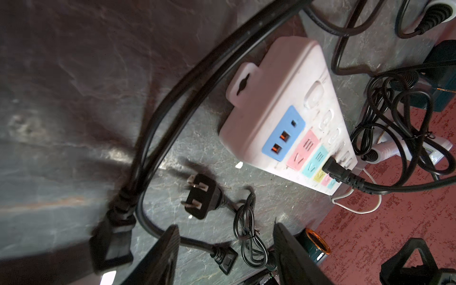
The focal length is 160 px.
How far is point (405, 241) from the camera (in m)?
0.488
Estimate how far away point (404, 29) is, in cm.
20.9
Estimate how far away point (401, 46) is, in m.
0.233
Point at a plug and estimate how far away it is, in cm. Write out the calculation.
Position in the image: (206, 198)
Edges: (184, 206), (216, 184)
Span in the image = sqrt((216 - 184)^2 + (206 - 184)^2) = 39 px
Actual span ≈ 2.8 cm
Distance = focal length * actual span / span in the image = 160 * 2.8 / 39 = 11.5 cm
